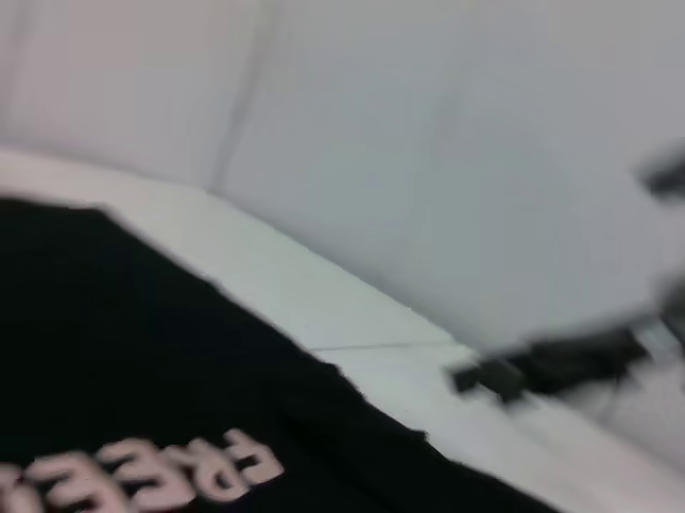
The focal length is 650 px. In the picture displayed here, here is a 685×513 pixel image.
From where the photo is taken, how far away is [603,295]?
0.854m

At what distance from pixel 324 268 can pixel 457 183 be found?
0.234 m

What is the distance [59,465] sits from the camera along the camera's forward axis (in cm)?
32.5

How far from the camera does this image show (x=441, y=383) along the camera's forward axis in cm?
71.2

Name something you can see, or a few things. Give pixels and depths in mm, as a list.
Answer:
- shirt [130,374]: 439 mm

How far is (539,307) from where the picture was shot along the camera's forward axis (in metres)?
0.894

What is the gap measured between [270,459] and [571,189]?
24.70 inches

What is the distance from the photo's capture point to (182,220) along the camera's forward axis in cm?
89.9

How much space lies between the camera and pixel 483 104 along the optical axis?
93.9cm

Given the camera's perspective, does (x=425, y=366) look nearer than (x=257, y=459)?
No

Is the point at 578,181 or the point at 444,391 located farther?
the point at 578,181

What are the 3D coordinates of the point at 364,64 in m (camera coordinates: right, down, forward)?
(0.046, -0.310, 1.034)

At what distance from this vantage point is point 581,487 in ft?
1.970

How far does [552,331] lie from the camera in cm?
88.4

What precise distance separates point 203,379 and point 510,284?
55.9 centimetres

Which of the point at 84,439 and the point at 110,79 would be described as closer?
the point at 84,439

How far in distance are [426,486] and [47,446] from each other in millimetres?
253

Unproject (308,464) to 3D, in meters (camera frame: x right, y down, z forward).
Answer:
(-0.017, 0.132, 0.424)
